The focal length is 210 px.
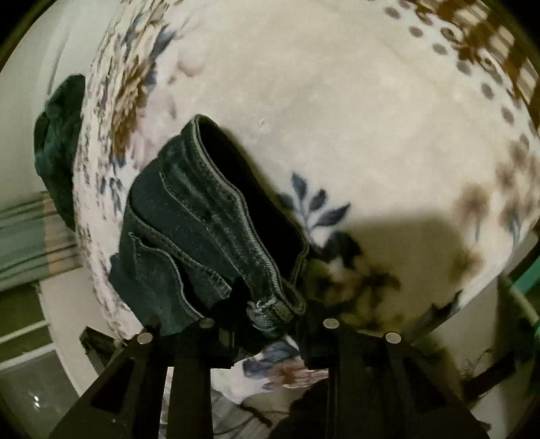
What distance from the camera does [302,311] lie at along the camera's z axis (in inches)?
3.38

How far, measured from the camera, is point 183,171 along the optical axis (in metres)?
0.106

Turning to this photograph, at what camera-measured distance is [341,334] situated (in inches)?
2.65

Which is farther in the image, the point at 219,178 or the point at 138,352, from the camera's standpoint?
the point at 219,178

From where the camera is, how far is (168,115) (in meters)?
0.155

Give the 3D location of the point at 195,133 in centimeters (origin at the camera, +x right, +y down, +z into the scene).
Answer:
(-4.1, -5.2, 10.3)

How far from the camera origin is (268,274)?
0.090 meters

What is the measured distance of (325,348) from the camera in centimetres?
6.5

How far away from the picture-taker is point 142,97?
0.177 metres

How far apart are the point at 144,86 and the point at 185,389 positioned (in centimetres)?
27.6

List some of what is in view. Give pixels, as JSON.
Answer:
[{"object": "blanket", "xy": [338, 118]}]

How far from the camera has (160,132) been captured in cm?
16.5

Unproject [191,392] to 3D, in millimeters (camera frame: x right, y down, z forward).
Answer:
(-22, 47, 43)

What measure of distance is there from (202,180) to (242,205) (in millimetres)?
26

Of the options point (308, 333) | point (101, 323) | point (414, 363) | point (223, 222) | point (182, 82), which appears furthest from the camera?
point (101, 323)

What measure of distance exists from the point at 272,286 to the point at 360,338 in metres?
0.042

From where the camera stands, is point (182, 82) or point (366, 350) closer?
point (366, 350)

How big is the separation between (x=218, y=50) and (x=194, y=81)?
0.109 ft
